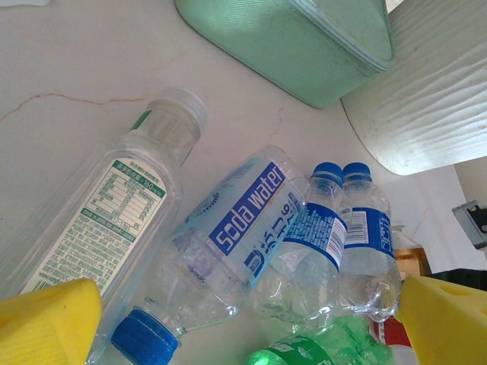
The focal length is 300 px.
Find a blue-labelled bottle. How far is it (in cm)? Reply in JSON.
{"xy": [369, 273], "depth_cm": 24.0}
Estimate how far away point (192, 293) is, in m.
0.158
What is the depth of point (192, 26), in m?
0.279
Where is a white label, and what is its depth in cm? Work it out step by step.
Pixel: (93, 246)
Edge pixels: (71, 219), (126, 257)
Size in the image = √((126 − 71)² + (257 − 219)²) = 67 px
Actual size ≈ 2.8 cm
Depth = focal length × actual size / size in the image = 300 × 2.8 / 67 = 12.5 cm
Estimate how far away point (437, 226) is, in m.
0.471
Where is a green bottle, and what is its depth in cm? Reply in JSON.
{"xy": [347, 344], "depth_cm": 20.7}
